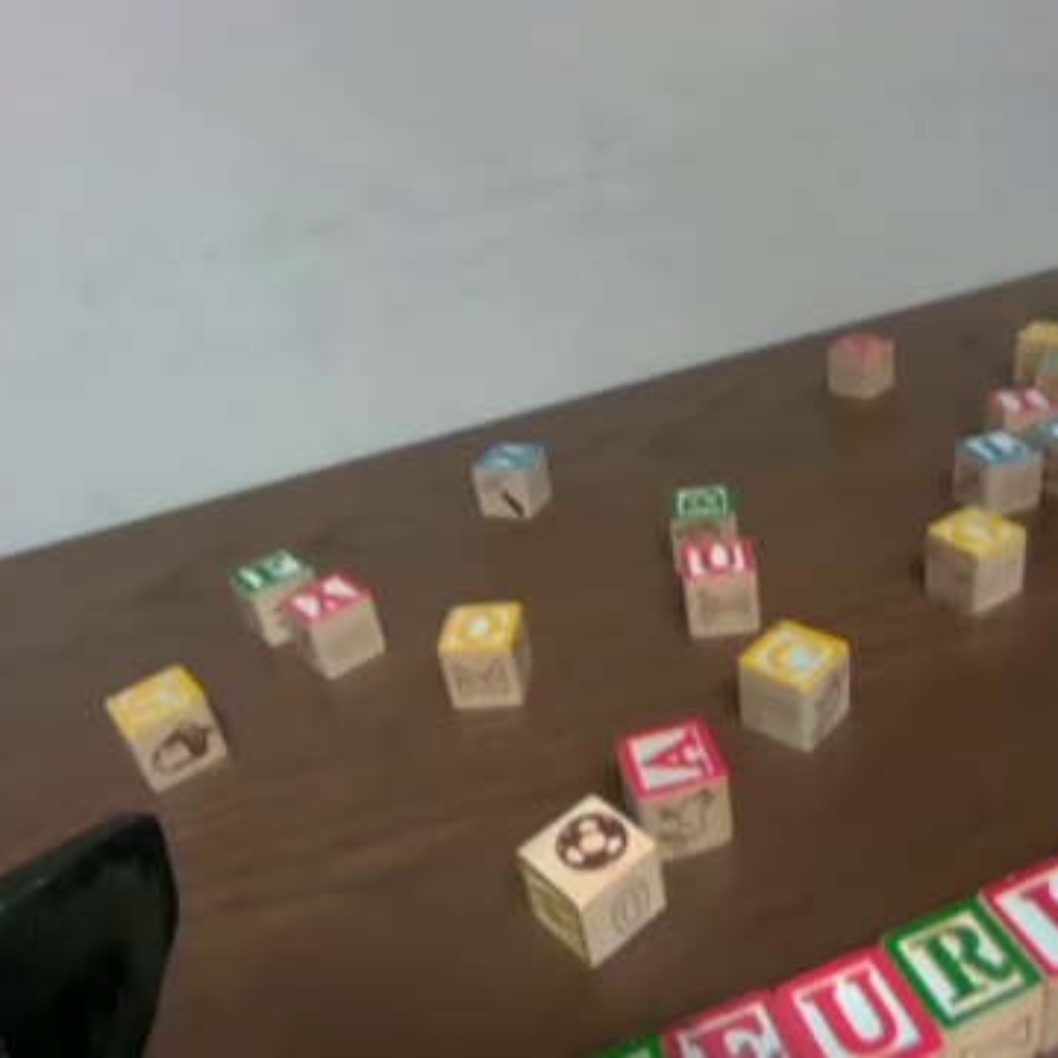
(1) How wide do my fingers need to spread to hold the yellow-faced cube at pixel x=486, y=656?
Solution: 3.6 cm
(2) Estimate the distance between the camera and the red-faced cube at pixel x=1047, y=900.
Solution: 24.5 cm
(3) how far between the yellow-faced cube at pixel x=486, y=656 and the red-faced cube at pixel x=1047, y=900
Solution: 21.2 cm
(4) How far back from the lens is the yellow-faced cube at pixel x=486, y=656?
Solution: 37.1 cm
